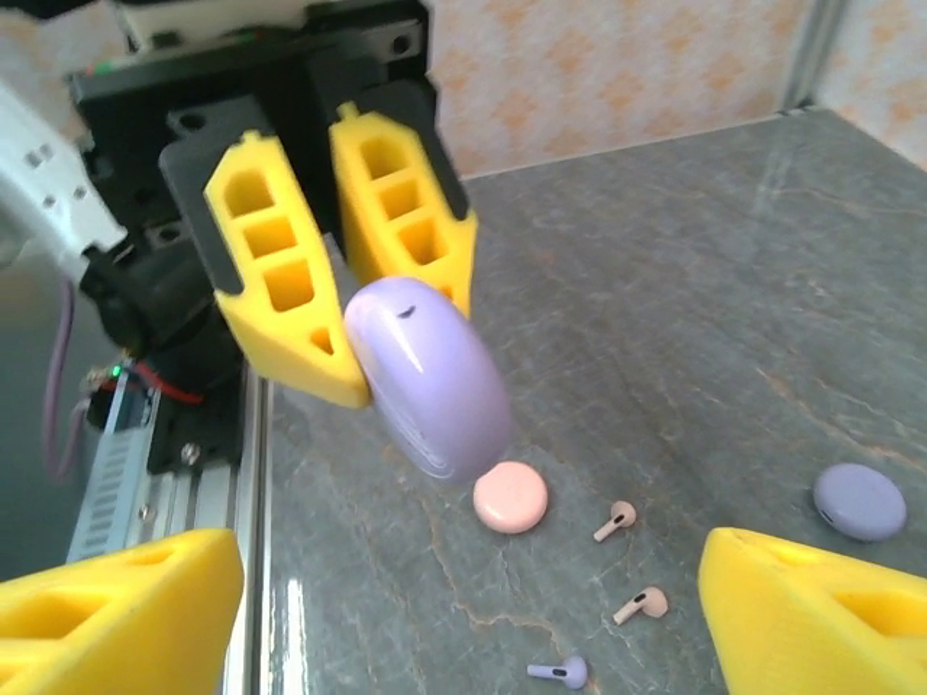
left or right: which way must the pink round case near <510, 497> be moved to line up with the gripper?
Left.
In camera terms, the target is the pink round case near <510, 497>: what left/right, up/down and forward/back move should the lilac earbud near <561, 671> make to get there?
Left 0.9 inches; up 3.1 inches; forward 2.4 inches.
